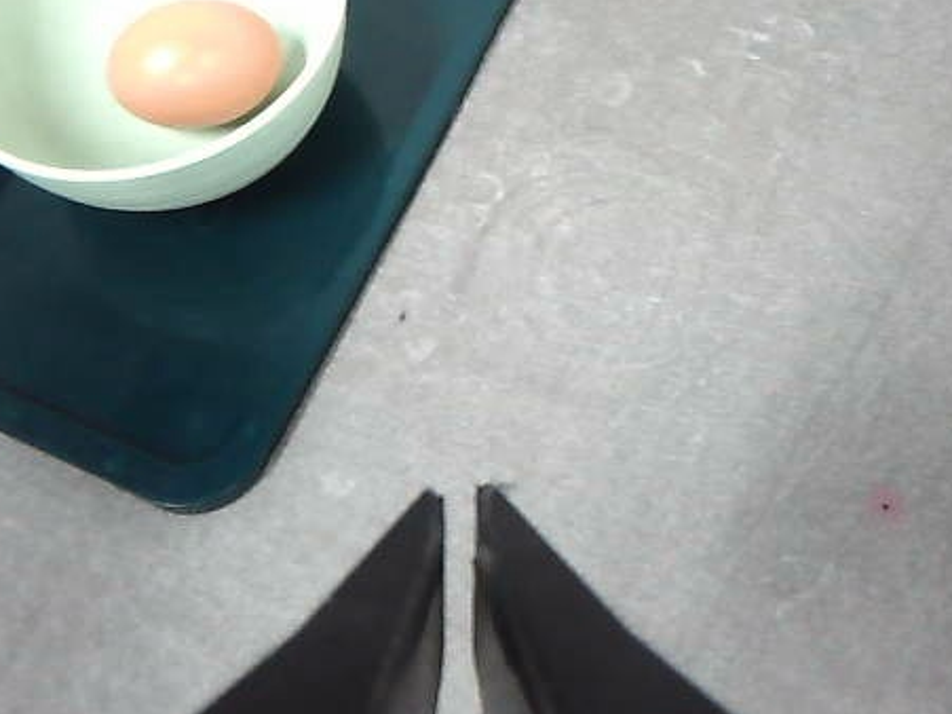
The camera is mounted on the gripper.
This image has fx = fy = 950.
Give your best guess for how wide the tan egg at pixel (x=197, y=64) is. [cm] 5.9 cm
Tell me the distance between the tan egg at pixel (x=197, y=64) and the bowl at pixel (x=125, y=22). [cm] 5.6 cm
